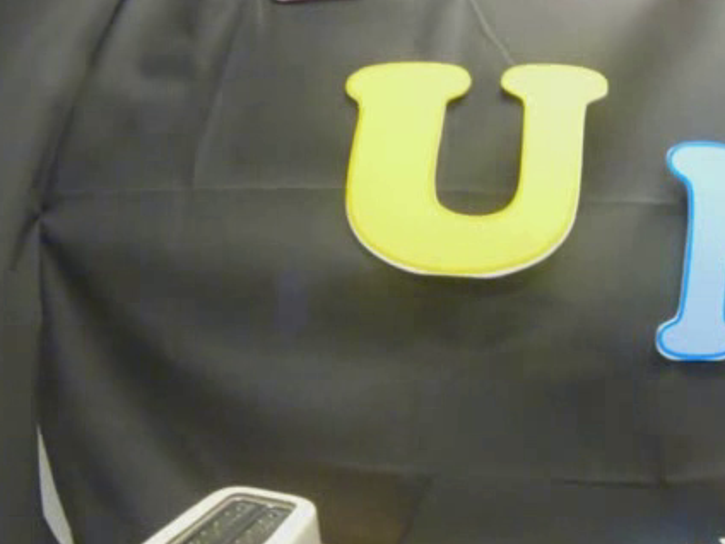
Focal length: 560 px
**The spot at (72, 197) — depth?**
It's 842 mm away.

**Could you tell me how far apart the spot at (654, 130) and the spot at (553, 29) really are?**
They're about 219 mm apart.

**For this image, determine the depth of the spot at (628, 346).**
It's roughly 614 mm from the lens.

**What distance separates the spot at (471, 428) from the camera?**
It's roughly 671 mm from the lens.

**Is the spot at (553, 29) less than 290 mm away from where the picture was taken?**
Nope

